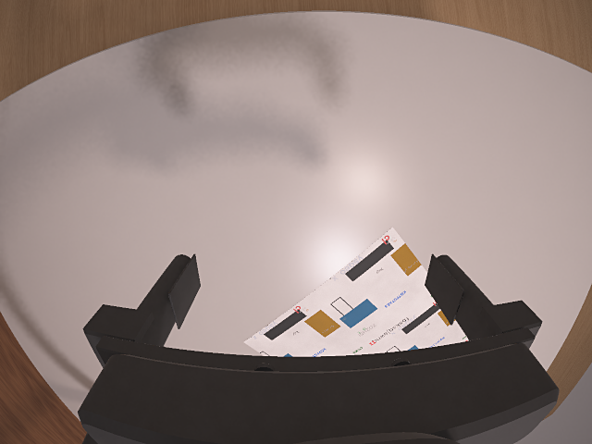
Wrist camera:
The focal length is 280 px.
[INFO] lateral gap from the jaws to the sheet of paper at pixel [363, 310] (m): right 0.07
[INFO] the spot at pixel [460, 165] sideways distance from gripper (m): right 0.15
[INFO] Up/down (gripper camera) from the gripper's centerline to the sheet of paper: down
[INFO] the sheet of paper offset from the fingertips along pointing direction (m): 0.13
